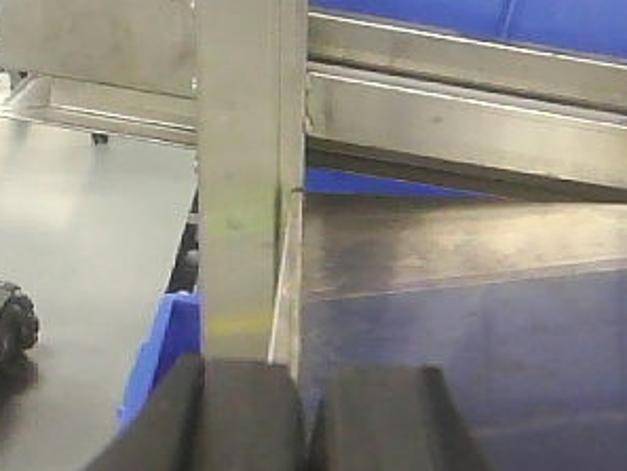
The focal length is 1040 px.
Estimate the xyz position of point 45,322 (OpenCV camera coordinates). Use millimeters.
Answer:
(-524, 169, 2030)

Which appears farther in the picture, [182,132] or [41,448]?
[41,448]

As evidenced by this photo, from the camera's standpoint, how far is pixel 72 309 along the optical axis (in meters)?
2.08

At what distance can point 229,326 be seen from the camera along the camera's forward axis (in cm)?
64.2

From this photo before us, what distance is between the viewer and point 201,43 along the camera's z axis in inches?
22.80

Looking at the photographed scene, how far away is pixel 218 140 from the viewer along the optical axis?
60.0cm

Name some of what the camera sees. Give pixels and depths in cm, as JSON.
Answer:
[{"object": "shelf post", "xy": [252, 45], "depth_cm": 58.0}]

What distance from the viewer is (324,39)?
0.63m

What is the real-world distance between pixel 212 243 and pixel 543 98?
222mm

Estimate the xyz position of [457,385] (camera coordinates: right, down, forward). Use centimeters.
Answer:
(5.4, 5.7, 40.1)

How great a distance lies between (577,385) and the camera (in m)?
0.41

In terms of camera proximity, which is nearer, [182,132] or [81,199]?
[182,132]

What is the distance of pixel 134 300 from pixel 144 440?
2.05 meters

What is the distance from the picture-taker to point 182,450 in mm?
97

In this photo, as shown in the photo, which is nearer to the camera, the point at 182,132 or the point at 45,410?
the point at 182,132

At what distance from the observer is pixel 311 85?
0.60 m

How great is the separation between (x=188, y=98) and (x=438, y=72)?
15.3cm
